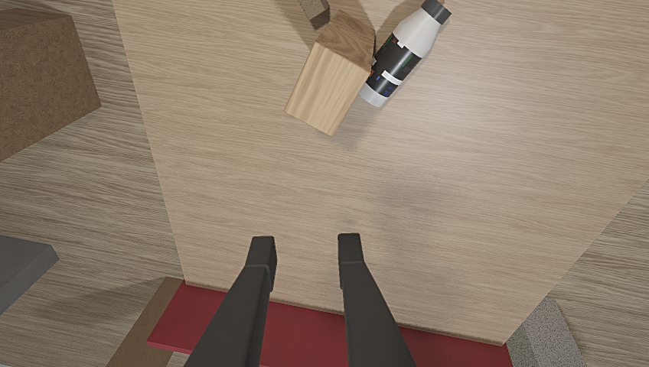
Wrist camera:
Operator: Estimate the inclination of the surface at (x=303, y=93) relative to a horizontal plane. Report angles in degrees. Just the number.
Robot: 0
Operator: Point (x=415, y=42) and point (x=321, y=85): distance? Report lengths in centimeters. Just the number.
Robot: 14.3
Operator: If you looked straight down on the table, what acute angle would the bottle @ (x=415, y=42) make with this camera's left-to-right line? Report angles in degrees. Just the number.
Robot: 56
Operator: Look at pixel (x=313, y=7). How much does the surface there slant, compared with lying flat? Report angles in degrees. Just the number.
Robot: 0
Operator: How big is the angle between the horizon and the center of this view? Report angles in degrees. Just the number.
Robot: 53
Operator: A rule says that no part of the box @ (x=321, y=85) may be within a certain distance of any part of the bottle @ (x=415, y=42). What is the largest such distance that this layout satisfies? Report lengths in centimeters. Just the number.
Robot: 0.6
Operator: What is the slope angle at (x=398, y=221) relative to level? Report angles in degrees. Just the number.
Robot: 0
